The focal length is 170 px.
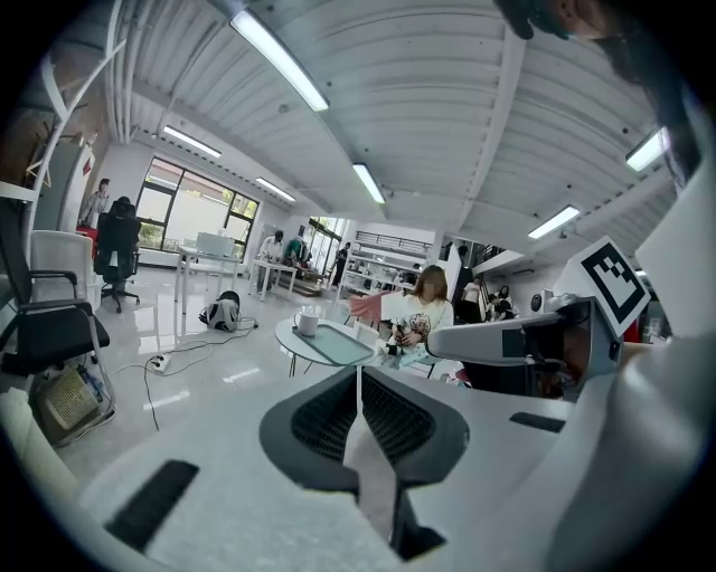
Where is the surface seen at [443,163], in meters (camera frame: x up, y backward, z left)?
(1.768, -1.991, -1.247)

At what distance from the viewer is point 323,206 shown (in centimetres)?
465.9

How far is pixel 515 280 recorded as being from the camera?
440.5cm

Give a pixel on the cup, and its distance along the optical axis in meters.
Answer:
[307, 323], 0.693 meters

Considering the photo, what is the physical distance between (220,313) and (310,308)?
82.65 inches

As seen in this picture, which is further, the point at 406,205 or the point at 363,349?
the point at 406,205

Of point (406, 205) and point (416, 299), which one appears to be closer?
point (416, 299)

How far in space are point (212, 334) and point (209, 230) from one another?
4108mm

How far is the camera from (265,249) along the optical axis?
372.4 centimetres

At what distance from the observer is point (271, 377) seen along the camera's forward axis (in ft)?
4.00

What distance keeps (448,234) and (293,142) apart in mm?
3887

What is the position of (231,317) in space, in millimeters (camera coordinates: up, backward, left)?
(-360, -1592, 1387)

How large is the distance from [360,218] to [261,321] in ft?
12.60

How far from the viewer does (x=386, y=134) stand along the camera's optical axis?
5.791 feet

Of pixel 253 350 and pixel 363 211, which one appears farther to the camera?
pixel 363 211

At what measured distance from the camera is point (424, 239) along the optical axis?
5080 mm

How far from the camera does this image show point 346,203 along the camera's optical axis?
4.49m

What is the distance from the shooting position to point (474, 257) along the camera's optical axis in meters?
5.43
